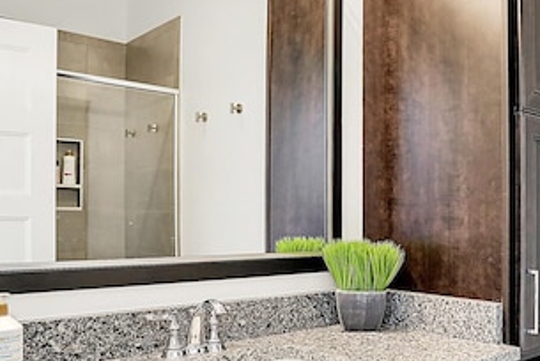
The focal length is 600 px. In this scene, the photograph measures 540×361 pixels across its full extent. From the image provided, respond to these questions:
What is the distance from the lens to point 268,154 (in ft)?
6.11

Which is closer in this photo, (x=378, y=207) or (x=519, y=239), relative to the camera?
(x=519, y=239)

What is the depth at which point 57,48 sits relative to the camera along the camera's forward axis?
4.95ft

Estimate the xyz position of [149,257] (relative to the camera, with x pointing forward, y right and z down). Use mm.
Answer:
(1555, -291, 194)

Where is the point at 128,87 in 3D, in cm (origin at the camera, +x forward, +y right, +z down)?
(160, -34, -23)

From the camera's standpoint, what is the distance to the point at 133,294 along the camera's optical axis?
150 cm

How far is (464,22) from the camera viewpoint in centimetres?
165

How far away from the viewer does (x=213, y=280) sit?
1636mm

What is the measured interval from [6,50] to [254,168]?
0.70 m

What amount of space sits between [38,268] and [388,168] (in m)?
1.01

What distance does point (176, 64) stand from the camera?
1.68 metres

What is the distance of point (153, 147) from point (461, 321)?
3.12 feet

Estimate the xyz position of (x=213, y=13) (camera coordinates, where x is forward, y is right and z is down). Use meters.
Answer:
(1.77, -0.15, -0.47)

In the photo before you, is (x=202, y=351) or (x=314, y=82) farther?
(x=314, y=82)

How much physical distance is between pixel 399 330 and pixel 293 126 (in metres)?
0.71

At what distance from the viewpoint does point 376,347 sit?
4.93 feet

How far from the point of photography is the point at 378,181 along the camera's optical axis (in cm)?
190

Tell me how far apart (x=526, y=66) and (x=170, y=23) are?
3.14ft

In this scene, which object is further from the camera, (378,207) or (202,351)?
(378,207)

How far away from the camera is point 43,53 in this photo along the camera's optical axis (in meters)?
1.48

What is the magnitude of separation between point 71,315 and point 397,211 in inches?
37.4
